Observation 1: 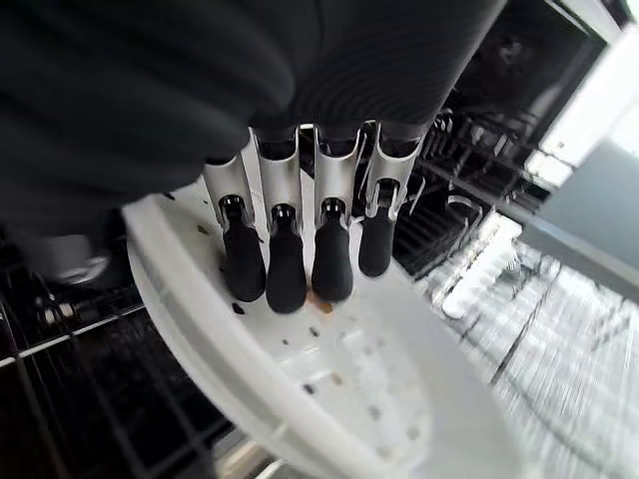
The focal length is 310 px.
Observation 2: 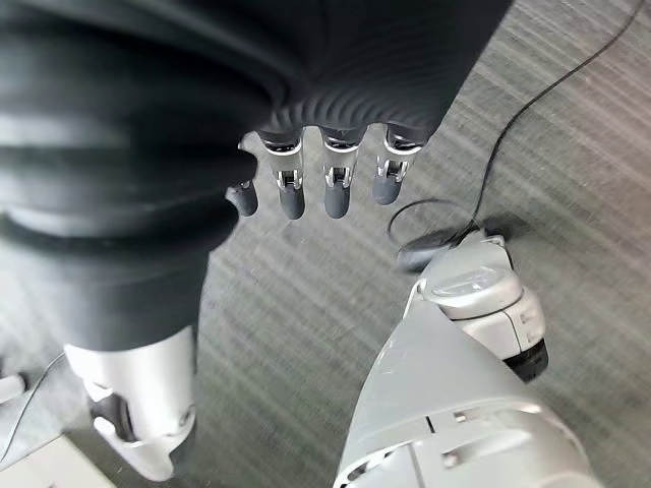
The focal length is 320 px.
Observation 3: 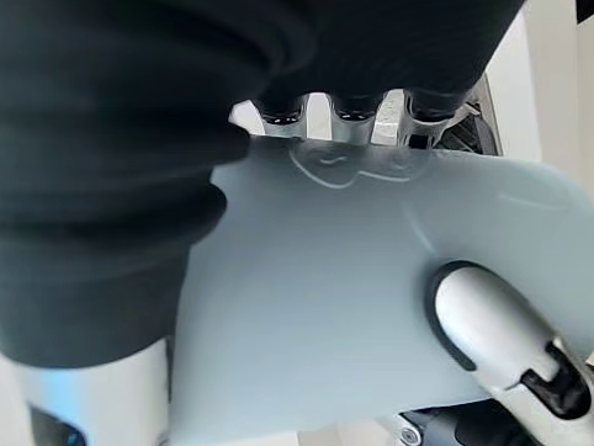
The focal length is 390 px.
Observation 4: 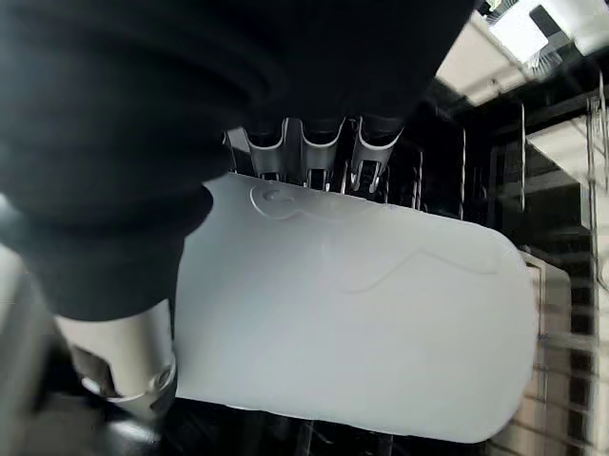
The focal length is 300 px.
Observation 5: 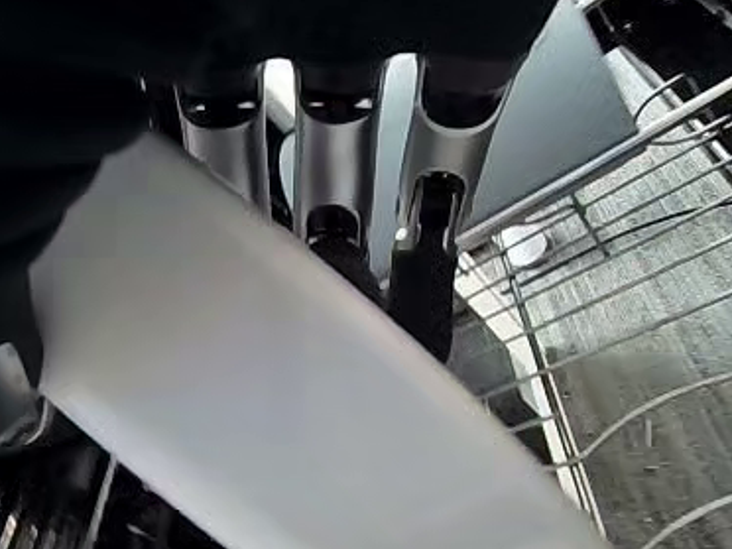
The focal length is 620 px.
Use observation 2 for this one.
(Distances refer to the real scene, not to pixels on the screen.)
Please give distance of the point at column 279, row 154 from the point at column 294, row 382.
0.662 meters.

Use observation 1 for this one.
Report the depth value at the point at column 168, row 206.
0.095 meters.

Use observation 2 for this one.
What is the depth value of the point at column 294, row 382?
0.722 meters.

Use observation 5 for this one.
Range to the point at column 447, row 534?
0.100 meters.

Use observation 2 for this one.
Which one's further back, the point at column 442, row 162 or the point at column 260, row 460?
The point at column 260, row 460.

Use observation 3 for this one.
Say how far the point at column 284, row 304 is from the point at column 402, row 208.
0.038 meters.

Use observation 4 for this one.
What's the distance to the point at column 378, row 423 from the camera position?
0.096 meters.

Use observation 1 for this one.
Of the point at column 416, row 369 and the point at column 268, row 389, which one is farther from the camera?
The point at column 416, row 369.

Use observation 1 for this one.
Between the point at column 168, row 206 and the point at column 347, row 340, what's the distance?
0.098 meters.

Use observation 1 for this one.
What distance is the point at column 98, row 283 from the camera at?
0.064 meters.

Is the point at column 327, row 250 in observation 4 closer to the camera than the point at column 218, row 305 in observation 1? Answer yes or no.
No.

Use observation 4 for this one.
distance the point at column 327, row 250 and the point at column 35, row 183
0.074 meters.

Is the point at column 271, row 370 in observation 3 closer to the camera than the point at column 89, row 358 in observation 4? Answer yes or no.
No.

